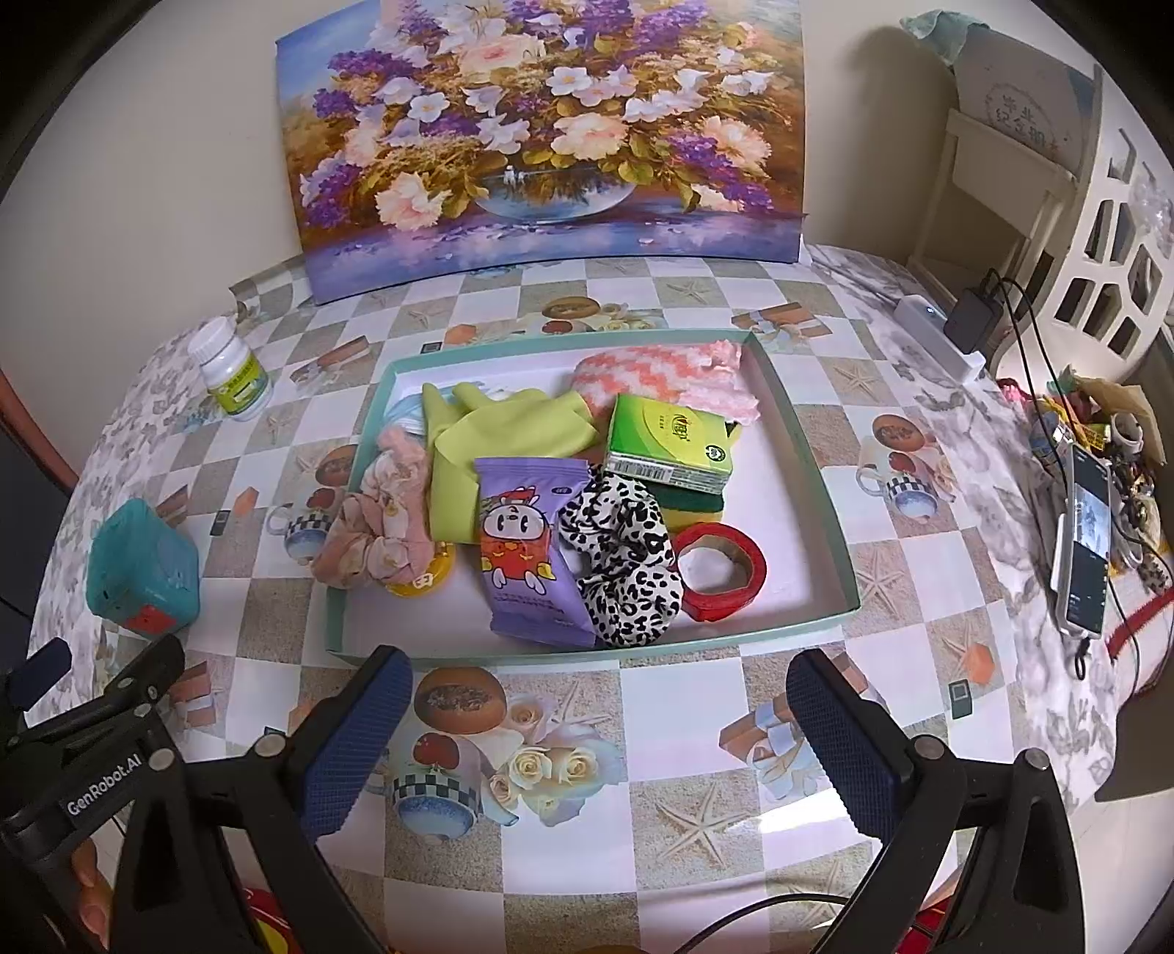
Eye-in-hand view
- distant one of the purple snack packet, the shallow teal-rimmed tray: the shallow teal-rimmed tray
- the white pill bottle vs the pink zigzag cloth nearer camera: the pink zigzag cloth
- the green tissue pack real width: 6 cm
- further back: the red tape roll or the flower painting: the flower painting
